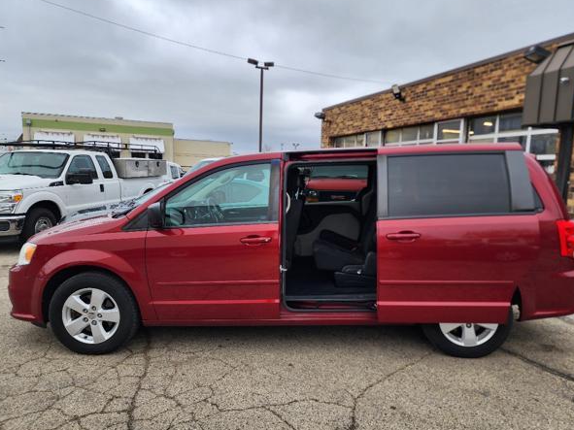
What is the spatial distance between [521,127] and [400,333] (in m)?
6.98

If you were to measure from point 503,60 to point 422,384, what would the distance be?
8361mm

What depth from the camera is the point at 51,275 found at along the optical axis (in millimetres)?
3229

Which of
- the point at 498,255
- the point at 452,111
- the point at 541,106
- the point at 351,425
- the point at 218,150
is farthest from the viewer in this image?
the point at 218,150

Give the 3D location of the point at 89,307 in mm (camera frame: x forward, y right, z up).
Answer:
(3225, -1642, -769)

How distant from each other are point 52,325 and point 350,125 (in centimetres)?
1280

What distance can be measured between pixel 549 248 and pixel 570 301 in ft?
1.63

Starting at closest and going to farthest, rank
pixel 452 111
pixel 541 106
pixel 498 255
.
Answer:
pixel 498 255
pixel 541 106
pixel 452 111

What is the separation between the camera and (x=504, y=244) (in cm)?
301

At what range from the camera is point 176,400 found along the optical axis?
8.70ft

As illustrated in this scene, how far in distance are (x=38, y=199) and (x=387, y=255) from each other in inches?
272

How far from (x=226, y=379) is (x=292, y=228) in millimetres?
1694

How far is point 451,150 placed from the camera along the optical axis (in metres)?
3.23

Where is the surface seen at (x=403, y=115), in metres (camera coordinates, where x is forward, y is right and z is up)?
(11.84, 3.55, 3.05)

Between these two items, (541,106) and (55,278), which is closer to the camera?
(55,278)

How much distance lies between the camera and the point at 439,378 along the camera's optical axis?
2.97 metres

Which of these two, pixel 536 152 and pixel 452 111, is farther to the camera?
pixel 452 111

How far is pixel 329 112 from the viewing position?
1600cm

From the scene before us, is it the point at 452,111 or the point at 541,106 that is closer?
the point at 541,106

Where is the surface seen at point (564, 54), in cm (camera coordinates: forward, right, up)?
(687, 491, 283)

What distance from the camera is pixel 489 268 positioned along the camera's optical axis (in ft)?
10.0

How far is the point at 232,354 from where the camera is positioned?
331cm

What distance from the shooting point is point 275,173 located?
10.8 feet
